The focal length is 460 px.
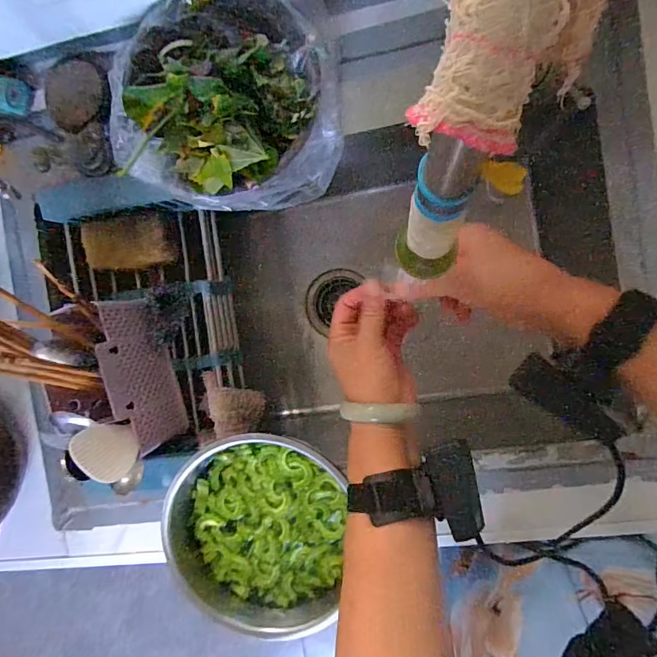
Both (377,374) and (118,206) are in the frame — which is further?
(118,206)

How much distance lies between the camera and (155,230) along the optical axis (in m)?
0.583

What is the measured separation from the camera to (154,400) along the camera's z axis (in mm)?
565

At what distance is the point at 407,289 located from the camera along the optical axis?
0.373 m

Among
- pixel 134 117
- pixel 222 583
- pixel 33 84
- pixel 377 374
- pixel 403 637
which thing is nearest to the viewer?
pixel 403 637

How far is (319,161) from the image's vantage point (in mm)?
526

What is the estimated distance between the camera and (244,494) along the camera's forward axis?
0.490 meters

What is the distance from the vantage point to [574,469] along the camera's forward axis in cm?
45.9

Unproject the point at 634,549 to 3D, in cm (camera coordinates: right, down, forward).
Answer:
(28.8, 20.7, 42.6)

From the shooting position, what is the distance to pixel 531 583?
0.425 metres

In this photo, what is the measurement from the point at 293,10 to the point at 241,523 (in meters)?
0.517

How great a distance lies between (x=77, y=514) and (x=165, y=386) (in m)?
0.189

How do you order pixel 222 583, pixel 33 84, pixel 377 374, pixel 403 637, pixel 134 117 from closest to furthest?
pixel 403 637
pixel 377 374
pixel 134 117
pixel 222 583
pixel 33 84

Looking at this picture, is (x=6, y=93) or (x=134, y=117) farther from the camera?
(x=6, y=93)

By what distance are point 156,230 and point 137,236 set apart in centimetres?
2.5

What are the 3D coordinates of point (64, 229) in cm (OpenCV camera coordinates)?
(-32.4, -12.3, 57.1)

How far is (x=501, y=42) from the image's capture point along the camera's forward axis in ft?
0.450

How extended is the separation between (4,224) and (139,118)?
0.877ft

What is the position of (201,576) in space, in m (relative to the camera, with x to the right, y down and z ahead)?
(-0.132, 0.257, 0.486)

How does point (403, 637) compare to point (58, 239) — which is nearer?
point (403, 637)

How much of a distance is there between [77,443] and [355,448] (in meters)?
0.289

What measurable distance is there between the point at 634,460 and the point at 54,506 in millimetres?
669

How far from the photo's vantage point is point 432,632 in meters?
0.319
